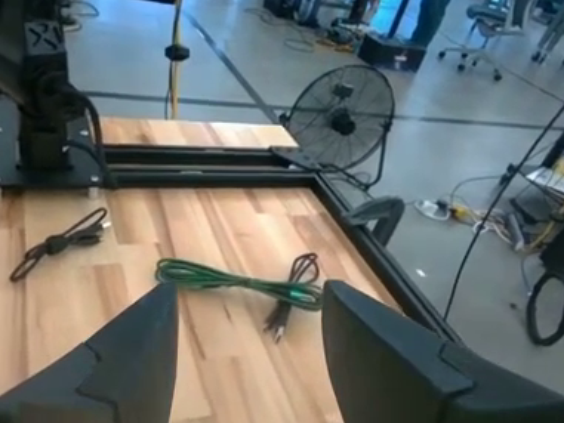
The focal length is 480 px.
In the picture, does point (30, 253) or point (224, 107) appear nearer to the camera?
point (30, 253)

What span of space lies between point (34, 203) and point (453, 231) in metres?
2.364

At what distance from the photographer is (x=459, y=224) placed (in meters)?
2.647

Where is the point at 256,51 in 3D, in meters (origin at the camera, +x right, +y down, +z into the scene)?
(-0.225, -1.346, 4.064)

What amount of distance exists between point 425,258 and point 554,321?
55.9 cm

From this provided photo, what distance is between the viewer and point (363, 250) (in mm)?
614

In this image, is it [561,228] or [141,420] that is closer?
[141,420]

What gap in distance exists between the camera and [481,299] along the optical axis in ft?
7.131

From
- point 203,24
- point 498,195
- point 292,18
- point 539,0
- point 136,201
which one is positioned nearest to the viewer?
point 136,201

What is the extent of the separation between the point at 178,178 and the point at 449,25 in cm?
608.9

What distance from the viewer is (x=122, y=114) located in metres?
2.481

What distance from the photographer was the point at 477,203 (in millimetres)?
2921

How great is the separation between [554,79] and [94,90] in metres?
5.189

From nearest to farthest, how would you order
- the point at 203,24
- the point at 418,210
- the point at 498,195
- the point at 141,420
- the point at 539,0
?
the point at 141,420, the point at 418,210, the point at 498,195, the point at 203,24, the point at 539,0

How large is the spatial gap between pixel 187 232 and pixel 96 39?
3.169 meters

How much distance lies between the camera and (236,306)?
18.75 inches

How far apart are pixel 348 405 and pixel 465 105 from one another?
461.7cm

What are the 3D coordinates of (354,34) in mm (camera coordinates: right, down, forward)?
(690, -1744, 4918)

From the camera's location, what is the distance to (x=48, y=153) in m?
0.508

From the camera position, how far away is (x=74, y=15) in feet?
11.333

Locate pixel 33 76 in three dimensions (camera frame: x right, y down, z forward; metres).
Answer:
(-0.242, -0.132, 0.439)

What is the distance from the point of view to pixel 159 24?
383.4cm
